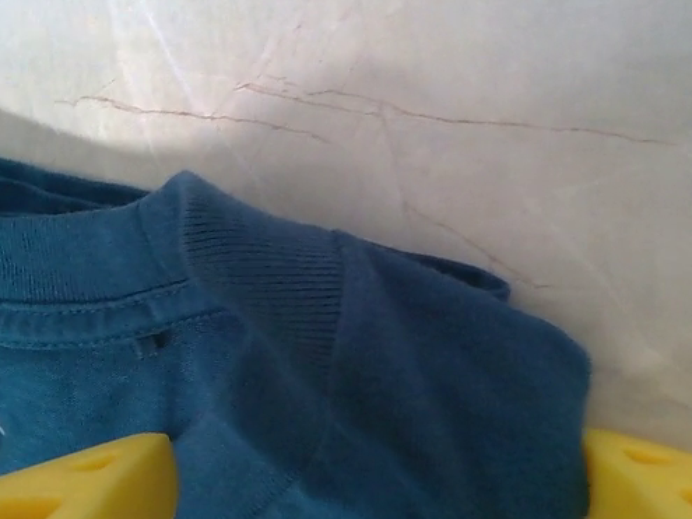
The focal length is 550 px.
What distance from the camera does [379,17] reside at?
9.2 centimetres

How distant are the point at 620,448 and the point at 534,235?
0.034 m

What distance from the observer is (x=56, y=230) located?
117mm

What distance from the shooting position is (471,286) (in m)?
0.092

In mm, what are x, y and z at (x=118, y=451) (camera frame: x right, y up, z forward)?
(-34, -29, 83)

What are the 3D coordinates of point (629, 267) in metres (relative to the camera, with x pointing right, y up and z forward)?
(0.043, -0.001, 0.082)

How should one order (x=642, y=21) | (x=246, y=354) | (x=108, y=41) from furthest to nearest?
1. (x=108, y=41)
2. (x=246, y=354)
3. (x=642, y=21)

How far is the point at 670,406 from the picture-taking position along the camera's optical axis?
8.3 centimetres

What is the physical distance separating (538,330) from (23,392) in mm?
115

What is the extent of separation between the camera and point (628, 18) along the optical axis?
2.98 inches

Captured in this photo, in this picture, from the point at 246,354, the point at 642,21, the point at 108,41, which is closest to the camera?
the point at 642,21

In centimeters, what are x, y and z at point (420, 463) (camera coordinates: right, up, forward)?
(1.2, -3.2, 8.6)

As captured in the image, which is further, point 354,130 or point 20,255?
point 20,255

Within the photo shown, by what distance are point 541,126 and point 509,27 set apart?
1.6 cm

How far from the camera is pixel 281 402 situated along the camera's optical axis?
0.093m

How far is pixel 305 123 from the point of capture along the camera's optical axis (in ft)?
0.336

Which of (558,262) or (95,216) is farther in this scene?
(95,216)

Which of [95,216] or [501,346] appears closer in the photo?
[501,346]

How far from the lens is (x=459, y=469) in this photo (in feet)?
0.278

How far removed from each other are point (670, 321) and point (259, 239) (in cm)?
6.7

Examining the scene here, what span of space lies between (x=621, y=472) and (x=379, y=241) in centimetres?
5.2

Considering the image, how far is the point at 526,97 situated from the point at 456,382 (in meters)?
0.046

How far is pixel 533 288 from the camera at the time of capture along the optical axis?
0.089 m
